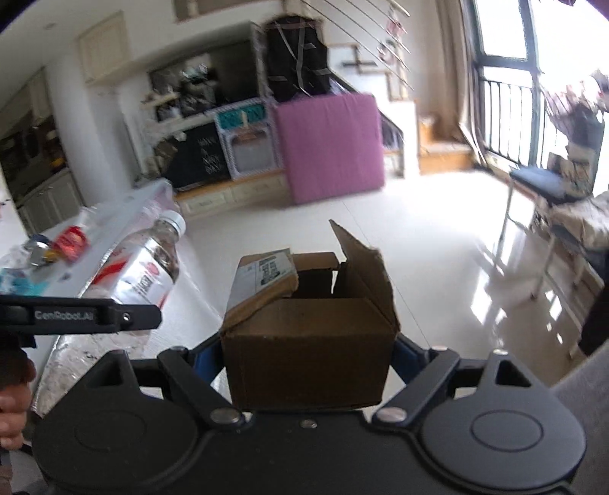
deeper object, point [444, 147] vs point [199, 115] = Point [444, 147]
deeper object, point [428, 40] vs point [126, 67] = Point [428, 40]
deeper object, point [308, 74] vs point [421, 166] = Point [421, 166]
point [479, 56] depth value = 1.67m
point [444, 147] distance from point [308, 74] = 1.33m
